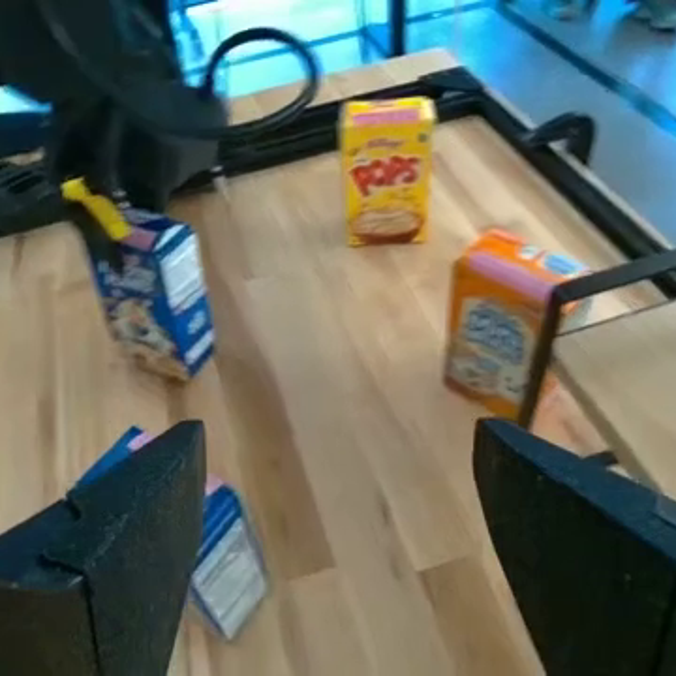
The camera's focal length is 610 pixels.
the orange box at [502, 342] distance from fingertips = 0.301 meters
